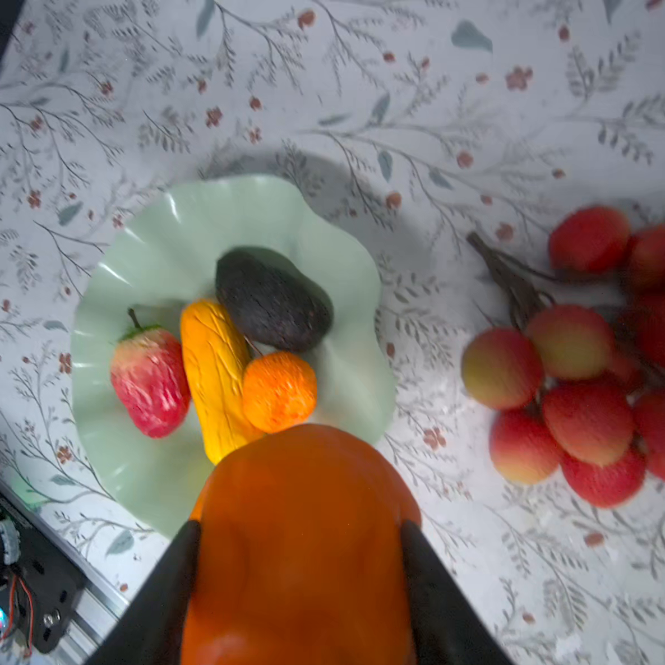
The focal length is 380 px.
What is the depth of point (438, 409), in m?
0.26
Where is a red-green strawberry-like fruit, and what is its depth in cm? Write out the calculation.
Position in the image: (147, 372)
Edge pixels: (110, 380), (183, 367)
Apparent span = √((183 - 110)² + (380 - 367)²) = 74 px
True span ≈ 4.8 cm
Depth = focal length × true span / apparent span = 380 × 4.8 / 74 = 24.6 cm
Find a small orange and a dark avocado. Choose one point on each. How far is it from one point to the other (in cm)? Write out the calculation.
Small orange: at (278, 379), depth ≈ 23.6 cm
Dark avocado: at (278, 309), depth ≈ 24.2 cm
Gap across the image ≈ 4.1 cm
Depth gap = 24.2 - 23.6 = 0.6 cm
Straight-line distance = √(gap across the image² + depth gap²) = √(4.1² + 0.6²) = 4.1 cm
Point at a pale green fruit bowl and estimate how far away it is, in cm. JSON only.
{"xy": [155, 272], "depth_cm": 28.4}
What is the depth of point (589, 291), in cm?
23.3
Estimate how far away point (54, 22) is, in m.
0.39
